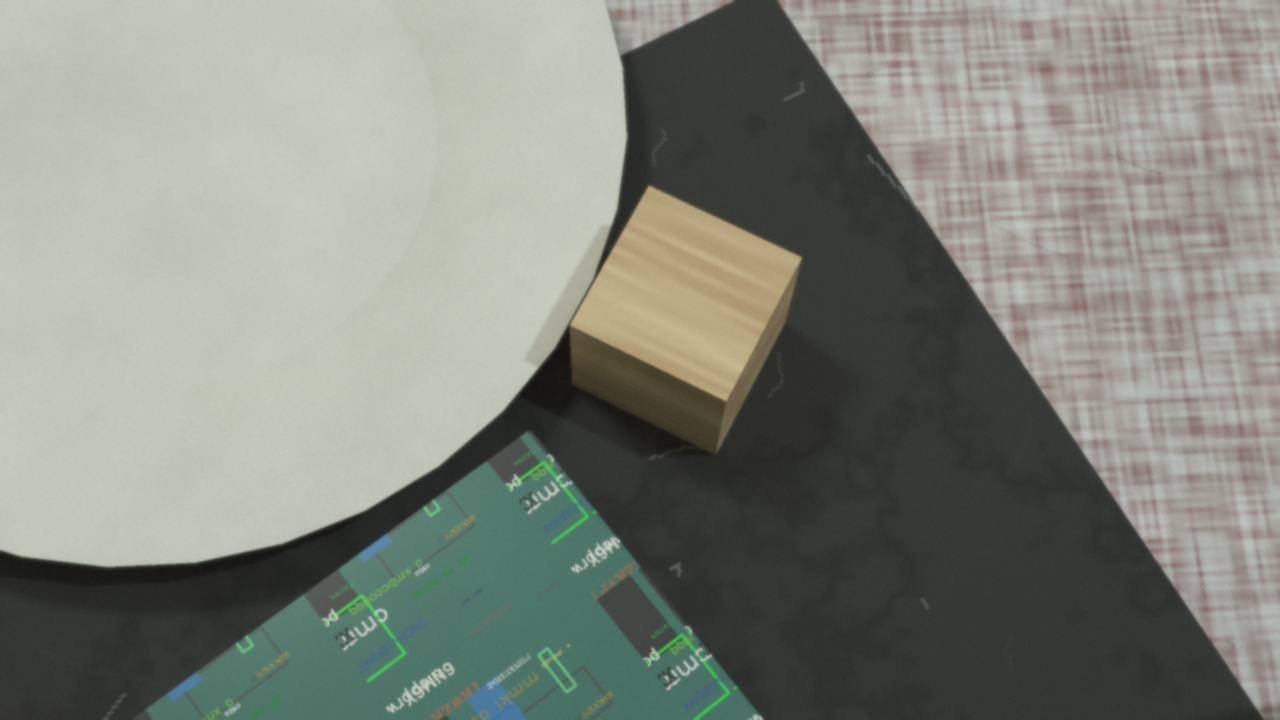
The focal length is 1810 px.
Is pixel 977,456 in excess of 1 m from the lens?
No.
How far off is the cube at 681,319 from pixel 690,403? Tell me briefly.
A straight line from pixel 690,403 to the cube at 681,319 would be 0.022 m long.
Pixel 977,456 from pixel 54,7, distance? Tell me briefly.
Measured point to point, pixel 977,456 and pixel 54,7 are 0.284 m apart.
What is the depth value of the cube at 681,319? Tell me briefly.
From where the picture was taken, the cube at 681,319 is about 0.438 m away.
